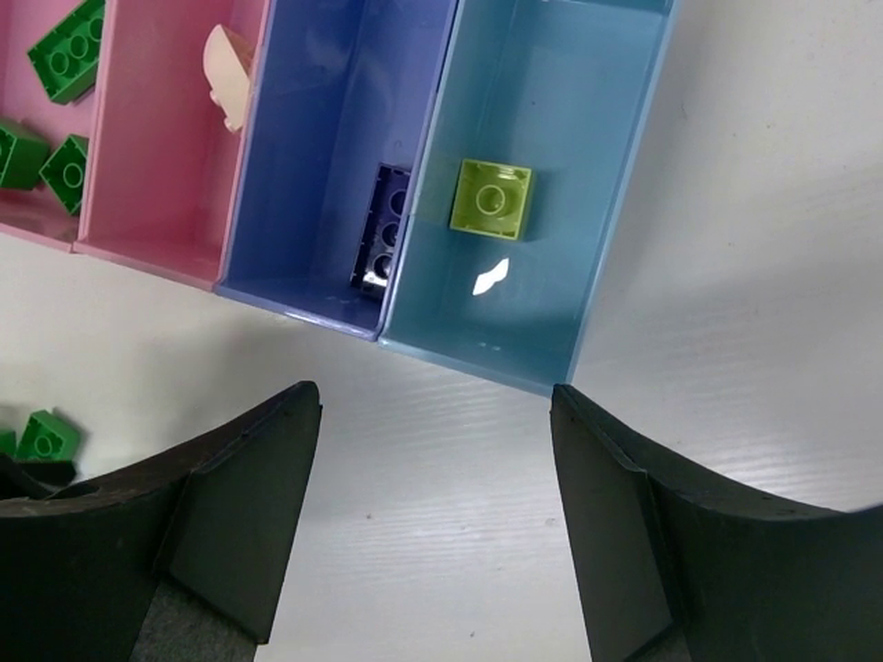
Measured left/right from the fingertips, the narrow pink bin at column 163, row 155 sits 0.14 m to the left.
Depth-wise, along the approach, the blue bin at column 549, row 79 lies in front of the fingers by 0.17 m.
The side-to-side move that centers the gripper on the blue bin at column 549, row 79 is 0.05 m to the right.
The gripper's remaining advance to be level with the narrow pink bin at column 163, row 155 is 0.16 m.
